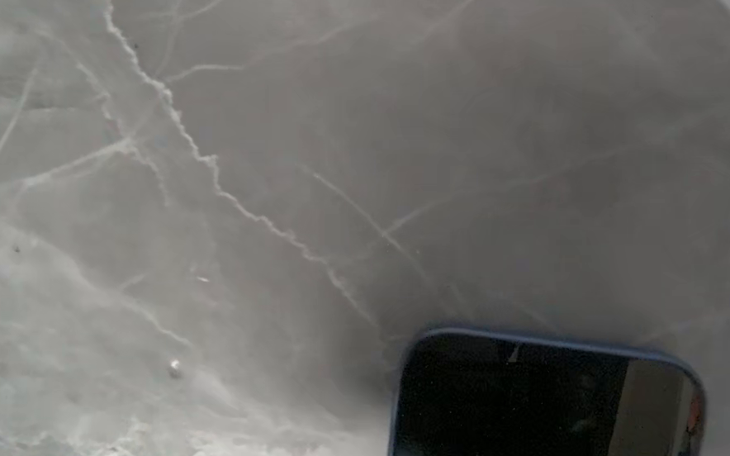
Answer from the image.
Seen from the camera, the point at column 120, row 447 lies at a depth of 0.15 m.
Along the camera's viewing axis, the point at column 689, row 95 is 0.13 m out.
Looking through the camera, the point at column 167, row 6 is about 0.15 m away.
